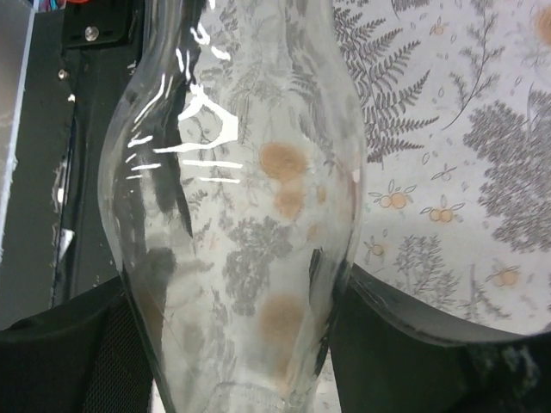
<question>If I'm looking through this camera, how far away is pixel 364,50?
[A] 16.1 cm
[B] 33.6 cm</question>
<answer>[B] 33.6 cm</answer>
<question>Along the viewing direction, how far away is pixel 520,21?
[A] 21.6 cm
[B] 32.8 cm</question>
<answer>[B] 32.8 cm</answer>
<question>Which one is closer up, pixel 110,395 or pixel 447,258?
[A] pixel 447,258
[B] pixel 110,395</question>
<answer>[B] pixel 110,395</answer>
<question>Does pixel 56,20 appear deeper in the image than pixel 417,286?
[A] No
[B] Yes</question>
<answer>[B] Yes</answer>
